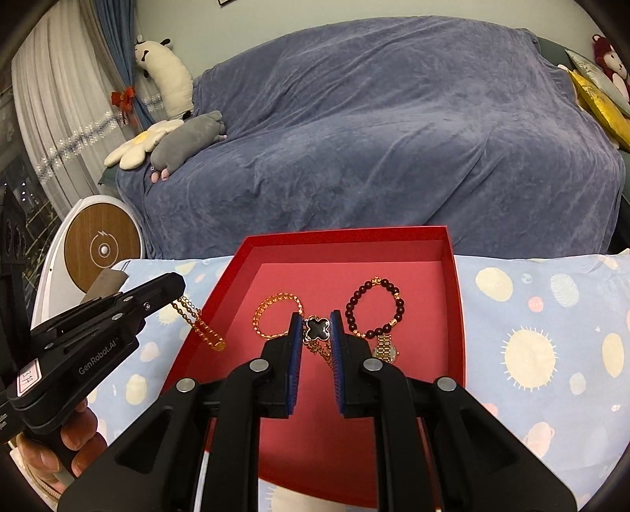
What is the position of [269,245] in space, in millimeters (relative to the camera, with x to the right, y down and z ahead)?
(-58, -14, 306)

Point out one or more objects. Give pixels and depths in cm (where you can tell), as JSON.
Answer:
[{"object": "gold watch", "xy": [386, 347], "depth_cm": 19.5}, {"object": "red open box", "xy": [453, 285], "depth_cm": 18.7}, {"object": "dark bead bracelet", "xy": [376, 309]}, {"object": "black clover pendant", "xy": [317, 329], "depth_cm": 12.6}, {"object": "gold chain bracelet", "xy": [276, 315]}]

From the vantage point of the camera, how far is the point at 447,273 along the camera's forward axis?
0.213 m

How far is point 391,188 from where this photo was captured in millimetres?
623

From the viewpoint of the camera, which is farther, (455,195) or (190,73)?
(190,73)

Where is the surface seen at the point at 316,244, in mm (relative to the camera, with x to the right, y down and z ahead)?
(2, -13, 285)

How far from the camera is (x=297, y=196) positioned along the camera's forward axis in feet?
2.386

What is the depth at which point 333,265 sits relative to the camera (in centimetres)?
29.3

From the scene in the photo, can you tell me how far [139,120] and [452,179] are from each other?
1.812m

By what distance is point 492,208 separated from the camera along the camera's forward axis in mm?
538

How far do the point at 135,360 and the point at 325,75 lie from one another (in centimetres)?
112.3

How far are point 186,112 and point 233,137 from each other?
74.4cm

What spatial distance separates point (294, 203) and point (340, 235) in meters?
0.504

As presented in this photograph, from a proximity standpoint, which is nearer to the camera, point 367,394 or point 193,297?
point 367,394

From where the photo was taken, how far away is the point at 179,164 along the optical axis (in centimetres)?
94.8

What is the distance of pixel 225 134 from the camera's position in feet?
3.783

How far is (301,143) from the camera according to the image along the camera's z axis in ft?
2.290

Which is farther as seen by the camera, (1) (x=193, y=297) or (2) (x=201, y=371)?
(1) (x=193, y=297)
